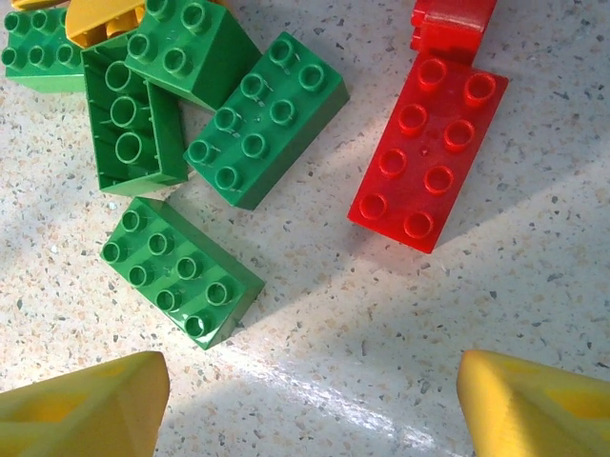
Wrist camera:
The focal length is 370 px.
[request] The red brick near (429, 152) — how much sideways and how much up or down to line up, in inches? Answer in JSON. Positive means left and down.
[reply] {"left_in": -1.5, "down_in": -1.6}
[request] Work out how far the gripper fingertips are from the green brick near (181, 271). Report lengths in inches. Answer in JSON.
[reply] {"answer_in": 2.9}
